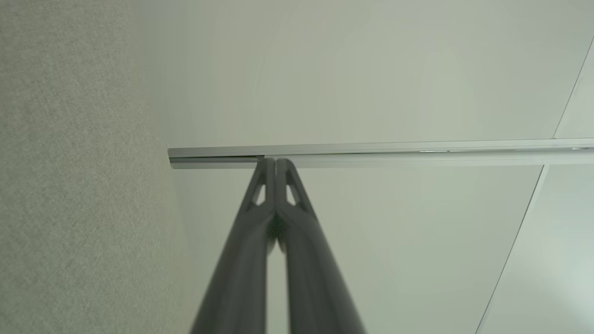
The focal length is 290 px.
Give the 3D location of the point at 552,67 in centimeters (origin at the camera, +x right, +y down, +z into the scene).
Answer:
(55.8, -21.8, 62.6)

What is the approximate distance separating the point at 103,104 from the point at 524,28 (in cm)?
77.5

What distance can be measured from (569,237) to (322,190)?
0.69 metres

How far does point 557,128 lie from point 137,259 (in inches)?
34.94

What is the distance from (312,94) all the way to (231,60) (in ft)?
0.66

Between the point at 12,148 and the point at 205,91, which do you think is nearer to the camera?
the point at 12,148

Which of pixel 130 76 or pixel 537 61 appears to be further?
pixel 537 61

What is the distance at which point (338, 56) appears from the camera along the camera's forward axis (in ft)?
2.08

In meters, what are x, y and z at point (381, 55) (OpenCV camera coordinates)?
(0.187, -0.247, 0.634)

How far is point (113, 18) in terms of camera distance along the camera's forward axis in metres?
0.26

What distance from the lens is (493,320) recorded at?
0.95 m

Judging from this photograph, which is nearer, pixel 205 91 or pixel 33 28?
pixel 33 28

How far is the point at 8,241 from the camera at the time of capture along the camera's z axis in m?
0.15

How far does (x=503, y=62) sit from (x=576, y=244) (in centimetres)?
58.7

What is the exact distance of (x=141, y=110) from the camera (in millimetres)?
314

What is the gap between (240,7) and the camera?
58.0 cm

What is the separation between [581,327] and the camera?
0.95 meters

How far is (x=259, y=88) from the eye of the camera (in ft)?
2.16

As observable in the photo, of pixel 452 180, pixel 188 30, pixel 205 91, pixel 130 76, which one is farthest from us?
pixel 452 180

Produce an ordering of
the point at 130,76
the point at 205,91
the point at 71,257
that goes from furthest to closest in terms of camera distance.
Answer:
the point at 205,91 → the point at 130,76 → the point at 71,257

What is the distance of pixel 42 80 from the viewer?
176mm

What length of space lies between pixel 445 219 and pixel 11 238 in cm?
85.0

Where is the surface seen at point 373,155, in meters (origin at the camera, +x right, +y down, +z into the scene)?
(0.185, -0.030, 0.716)
